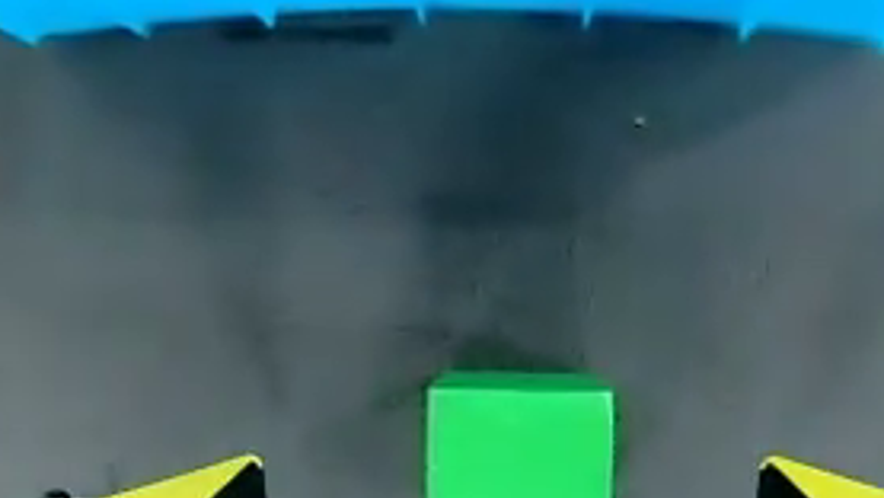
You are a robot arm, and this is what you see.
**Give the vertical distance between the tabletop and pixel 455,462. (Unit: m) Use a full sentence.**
Pixel 455,462 is 0.028 m above the tabletop.

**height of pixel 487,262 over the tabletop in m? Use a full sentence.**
Pixel 487,262 is 0.000 m above the tabletop.

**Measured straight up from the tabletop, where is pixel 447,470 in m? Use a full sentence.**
Relative to the tabletop, the height of pixel 447,470 is 0.028 m.

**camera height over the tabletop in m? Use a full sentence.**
The camera is 0.132 m above the tabletop.

